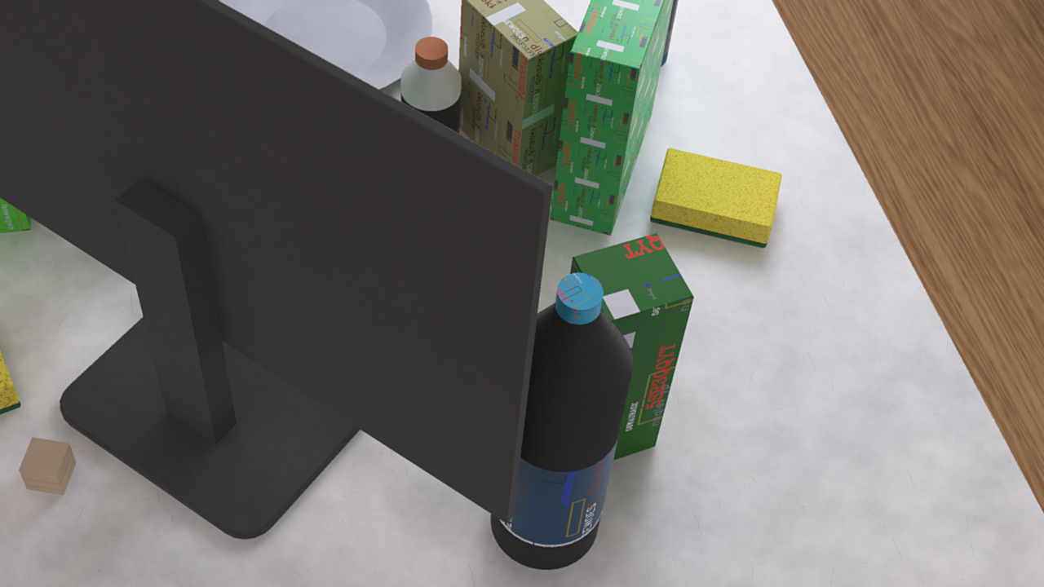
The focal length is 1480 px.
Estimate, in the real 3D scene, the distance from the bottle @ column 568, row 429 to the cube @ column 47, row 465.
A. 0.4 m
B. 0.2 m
A
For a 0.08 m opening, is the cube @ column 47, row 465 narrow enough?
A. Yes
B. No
A
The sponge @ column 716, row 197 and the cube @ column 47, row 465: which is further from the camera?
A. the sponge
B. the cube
A
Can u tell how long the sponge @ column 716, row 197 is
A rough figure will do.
0.1 m
